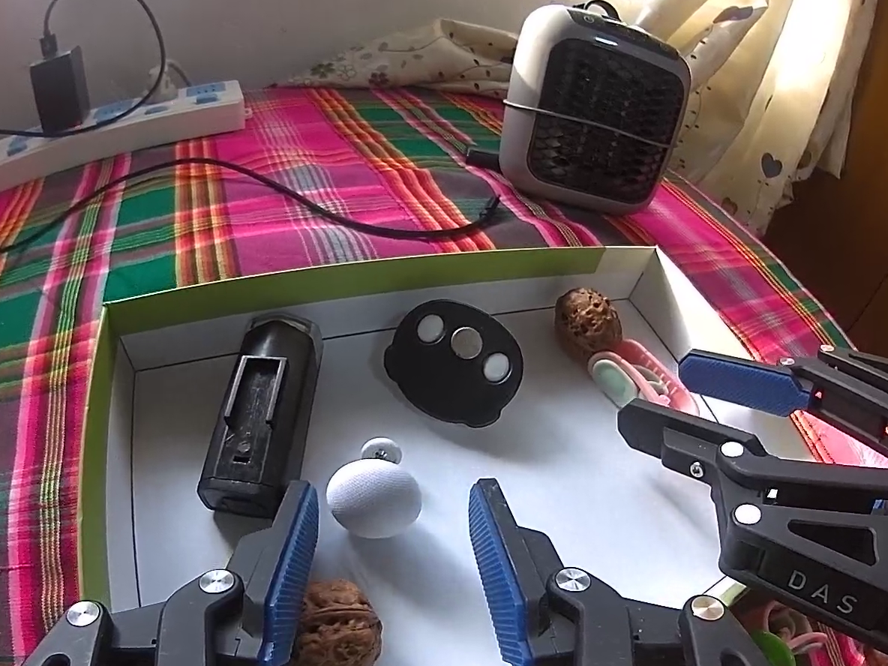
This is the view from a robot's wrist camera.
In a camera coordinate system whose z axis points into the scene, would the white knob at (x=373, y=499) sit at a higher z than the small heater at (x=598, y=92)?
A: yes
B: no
B
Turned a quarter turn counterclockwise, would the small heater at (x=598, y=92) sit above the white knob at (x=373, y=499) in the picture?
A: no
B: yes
B
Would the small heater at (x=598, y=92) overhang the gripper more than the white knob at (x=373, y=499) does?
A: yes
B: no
A
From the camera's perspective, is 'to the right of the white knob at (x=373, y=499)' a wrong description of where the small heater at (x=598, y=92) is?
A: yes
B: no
B
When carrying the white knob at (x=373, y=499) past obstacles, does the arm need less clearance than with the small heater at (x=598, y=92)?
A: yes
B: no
A
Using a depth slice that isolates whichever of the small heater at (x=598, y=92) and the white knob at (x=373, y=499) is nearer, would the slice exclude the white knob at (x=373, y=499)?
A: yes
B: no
B
